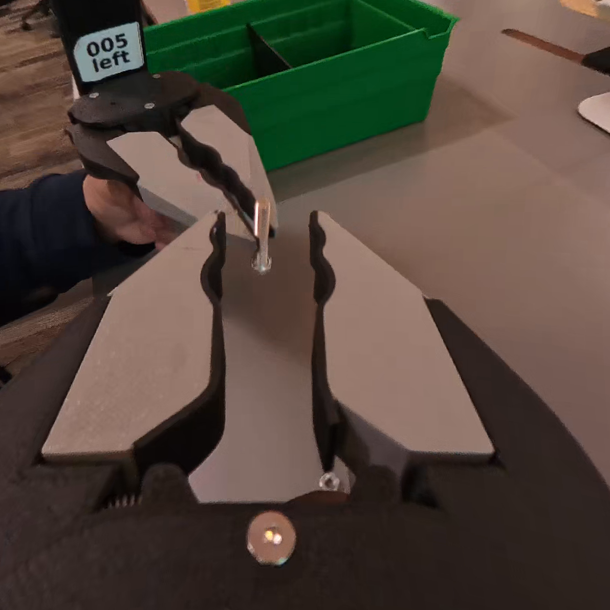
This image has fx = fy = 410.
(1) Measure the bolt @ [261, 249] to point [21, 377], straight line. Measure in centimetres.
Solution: 11 cm
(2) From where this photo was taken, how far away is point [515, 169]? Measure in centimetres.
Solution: 38 cm
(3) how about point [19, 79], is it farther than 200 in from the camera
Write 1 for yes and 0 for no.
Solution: 0
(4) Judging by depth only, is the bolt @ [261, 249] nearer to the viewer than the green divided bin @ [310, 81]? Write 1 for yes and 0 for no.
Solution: 1
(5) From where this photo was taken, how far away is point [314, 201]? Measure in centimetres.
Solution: 38 cm
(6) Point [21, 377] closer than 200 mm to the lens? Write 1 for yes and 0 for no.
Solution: 1
